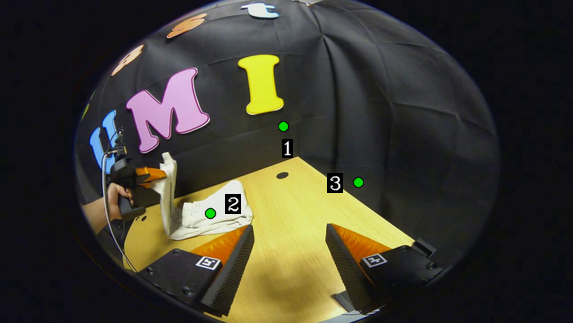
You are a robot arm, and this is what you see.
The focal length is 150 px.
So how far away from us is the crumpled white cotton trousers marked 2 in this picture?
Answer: 43.8 cm
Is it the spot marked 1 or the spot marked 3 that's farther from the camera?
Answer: The spot marked 3
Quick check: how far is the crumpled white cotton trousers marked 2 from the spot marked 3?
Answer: 79.8 cm
